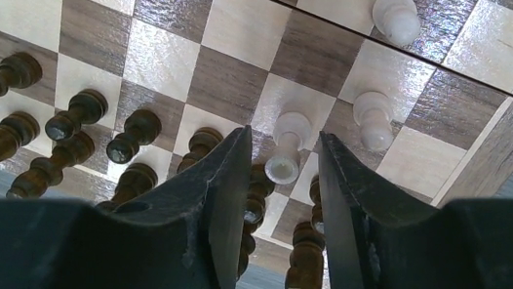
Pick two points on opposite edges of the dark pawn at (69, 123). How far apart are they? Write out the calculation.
Physical size ≈ 2.9 cm
Edge pixels: (53, 140), (100, 94)
Size in the image = √((100 - 53)² + (140 - 94)²) = 66 px
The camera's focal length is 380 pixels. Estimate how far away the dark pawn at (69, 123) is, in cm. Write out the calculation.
Distance from the camera = focal length · physical size / size in the image = 380 · 2.9 / 66 = 16.7 cm
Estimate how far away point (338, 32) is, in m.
0.148
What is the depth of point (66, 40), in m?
0.166
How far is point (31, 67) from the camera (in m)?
0.171
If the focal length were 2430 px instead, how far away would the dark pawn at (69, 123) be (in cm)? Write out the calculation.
Distance from the camera = focal length · physical size / size in the image = 2430 · 2.9 / 66 = 106.8 cm
